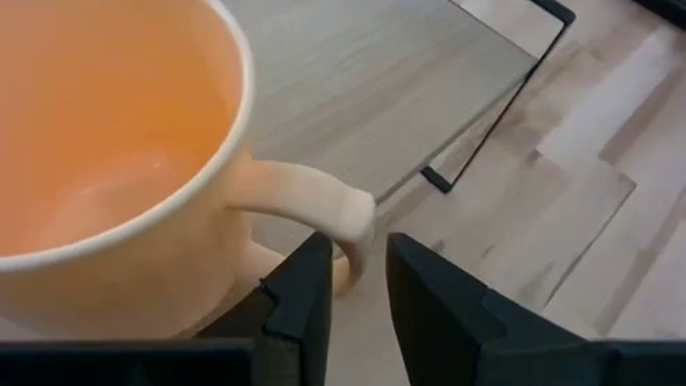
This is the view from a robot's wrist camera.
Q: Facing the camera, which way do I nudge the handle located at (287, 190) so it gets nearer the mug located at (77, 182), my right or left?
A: Right
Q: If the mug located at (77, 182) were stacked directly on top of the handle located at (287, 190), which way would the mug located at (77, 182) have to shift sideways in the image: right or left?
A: Right
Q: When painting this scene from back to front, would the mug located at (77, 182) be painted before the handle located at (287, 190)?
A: Yes
